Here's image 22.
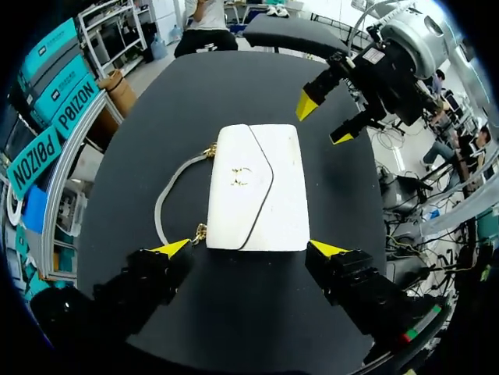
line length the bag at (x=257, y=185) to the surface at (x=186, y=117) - 26.0 cm
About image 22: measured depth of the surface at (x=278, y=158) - 24.0 cm
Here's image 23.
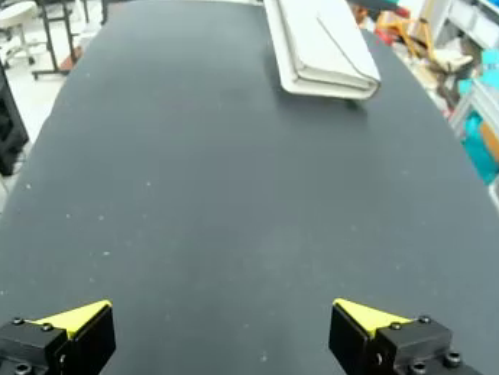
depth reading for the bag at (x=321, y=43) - 37.1 cm
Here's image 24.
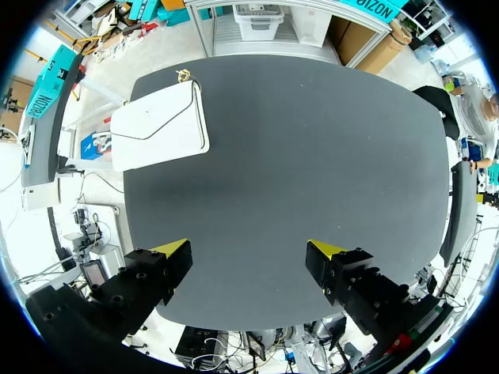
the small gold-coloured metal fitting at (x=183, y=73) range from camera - 23.7 cm
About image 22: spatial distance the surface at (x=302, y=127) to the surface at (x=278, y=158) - 14.5 cm
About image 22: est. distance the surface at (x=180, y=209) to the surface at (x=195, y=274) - 11.2 cm
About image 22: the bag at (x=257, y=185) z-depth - 22.0 cm
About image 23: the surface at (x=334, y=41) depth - 37.7 cm
